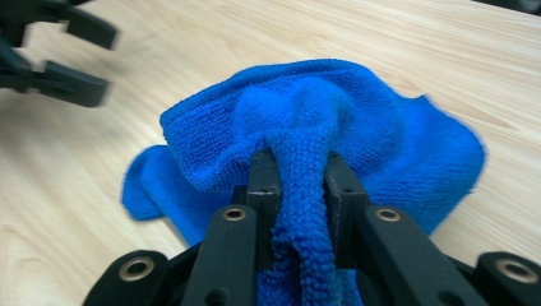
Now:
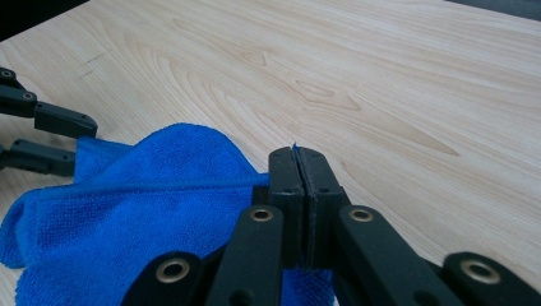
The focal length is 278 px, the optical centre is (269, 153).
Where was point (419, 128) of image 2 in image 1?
[473, 105]
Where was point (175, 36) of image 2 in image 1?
[226, 20]
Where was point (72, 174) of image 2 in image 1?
moved
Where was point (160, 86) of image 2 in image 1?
[220, 62]
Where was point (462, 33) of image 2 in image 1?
[500, 30]
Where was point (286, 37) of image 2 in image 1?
[335, 26]
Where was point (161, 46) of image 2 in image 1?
[214, 28]
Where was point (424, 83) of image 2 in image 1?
[471, 69]
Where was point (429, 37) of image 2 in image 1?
[469, 32]
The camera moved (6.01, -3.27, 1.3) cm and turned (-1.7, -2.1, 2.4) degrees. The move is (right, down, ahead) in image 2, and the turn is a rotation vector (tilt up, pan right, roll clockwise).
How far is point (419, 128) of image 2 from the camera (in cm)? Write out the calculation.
In image 1: (473, 105)
Lens distortion: small
Corrected for the turn = (473, 105) rotated by (1.7, 2.1, -2.4) degrees = (488, 86)
Shift in x = 488 - 419 = 69 px
Pixels from centre = 488 - 269 = 219 px
Depth = (focal length * move right - pixels from centre * move ahead) / shift = (278 * 6.01 - 219 * 1.3) / 69 = (1670.78 - 284.7) / 69 = 1386.08 / 69 = 20.1 cm
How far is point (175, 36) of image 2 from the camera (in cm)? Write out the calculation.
In image 1: (226, 20)
Lens distortion: small
Corrected for the turn = (226, 20) rotated by (1.7, 2.1, -2.4) degrees = (230, 12)
Shift in x = 230 - 175 = 55 px
Pixels from centre = 230 - 269 = -39 px
Depth = (focal length * move right - pixels from centre * move ahead) / shift = (278 * 6.01 - (-39) * 1.3) / 55 = (1670.78 - (-50.7)) / 55 = 1721.48 / 55 = 31.3 cm
